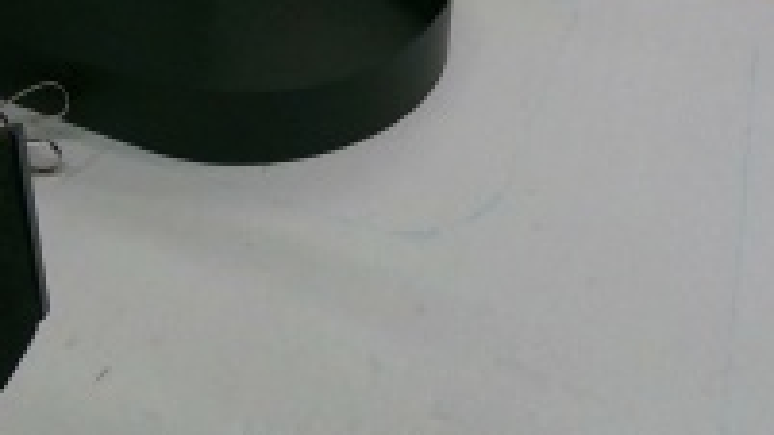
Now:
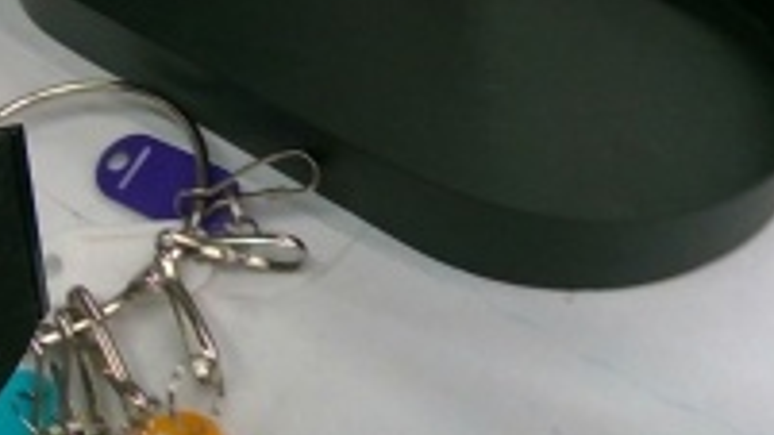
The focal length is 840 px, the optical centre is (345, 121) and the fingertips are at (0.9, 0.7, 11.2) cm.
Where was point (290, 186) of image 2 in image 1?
[49, 115]
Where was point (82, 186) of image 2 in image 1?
out of view
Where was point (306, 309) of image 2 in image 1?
[60, 195]
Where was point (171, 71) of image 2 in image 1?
out of view
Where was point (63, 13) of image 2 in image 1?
out of view
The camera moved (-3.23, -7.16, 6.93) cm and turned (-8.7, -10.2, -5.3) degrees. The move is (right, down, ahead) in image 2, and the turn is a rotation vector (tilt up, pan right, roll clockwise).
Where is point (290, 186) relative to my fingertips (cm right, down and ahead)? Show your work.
In image 1: (49, 115)
Lens distortion: small
Corrected for the turn = (49, 115) rotated by (8.7, 10.2, 5.3) degrees = (213, -31)
Parallax in y = -31 − 186 = -217 px
Pixels from centre = -31 − 121 = -152 px
Depth = (focal length × move down − pixels from centre × move ahead) / parallax = (840 × (-7.16) − (-152) × 6.93) / (-217) = (-6014.4 − (-1053.36)) / (-217) = -4961.04 / (-217) = 22.9 cm
Right of the camera = (x − centre x) × depth / focal length = (290 − 345) × 22.9 / 840 = -1.5 cm
Down from the camera = (y − centre y) × depth / focal length = (186 − 121) × 22.9 / 840 = 1.8 cm
Offset = (right, down, depth) − fingertips = (-1.5, 1.8, 22.9) − (0.9, 0.7, 11.2) = (-2.4, 1.1, 11.7) cm
Between the fingers? no
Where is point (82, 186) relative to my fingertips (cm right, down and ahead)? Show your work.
In image 1: out of view, so can't triangulate
Depth ≈ 24.3 cm
Right of the camera = (x − centre x) × depth / focal length = (82 − 345) × 24.3 / 840 = -7.6 cm
Down from the camera = (y − centre y) × depth / focal length = (186 − 121) × 24.3 / 840 = 1.9 cm
Offset = (right, down, depth) − fingertips = (-7.6, 1.9, 24.3) − (0.9, 0.7, 11.2) = (-8.5, 1.2, 13.1) cm
Between the fingers? no
